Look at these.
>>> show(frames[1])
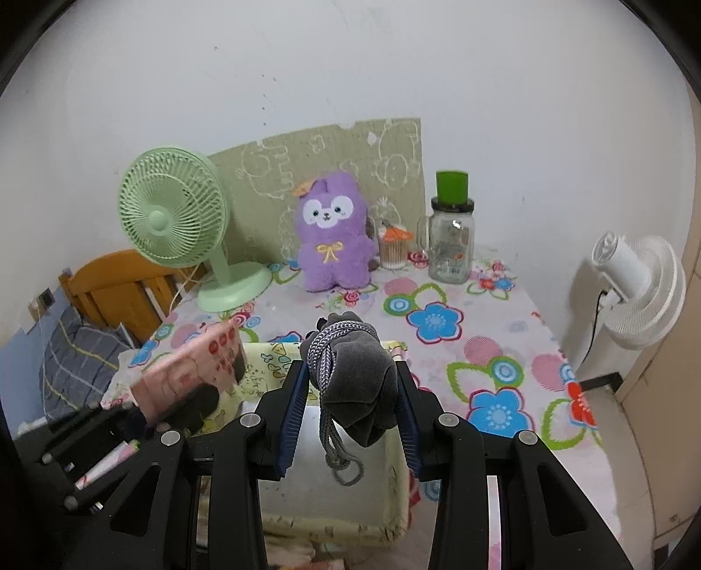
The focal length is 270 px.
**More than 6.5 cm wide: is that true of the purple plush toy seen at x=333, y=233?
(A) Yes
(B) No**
(A) Yes

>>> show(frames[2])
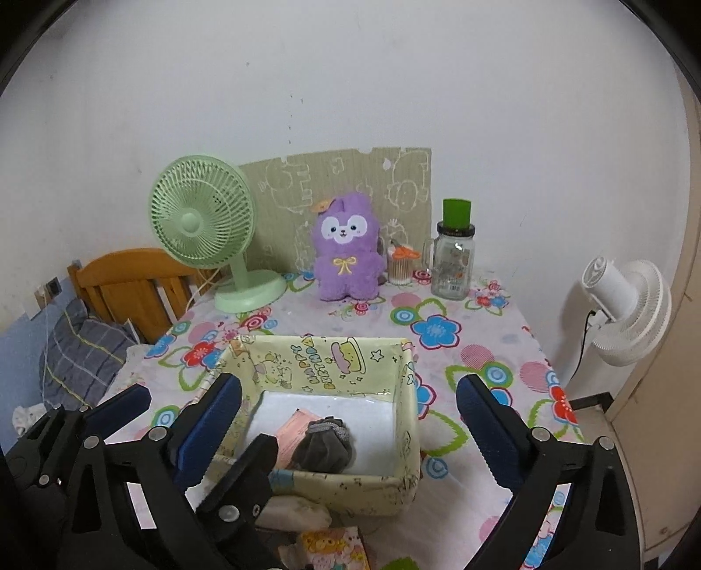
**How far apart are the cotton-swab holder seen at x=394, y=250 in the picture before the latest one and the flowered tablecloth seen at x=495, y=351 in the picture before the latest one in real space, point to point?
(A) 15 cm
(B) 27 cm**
(B) 27 cm

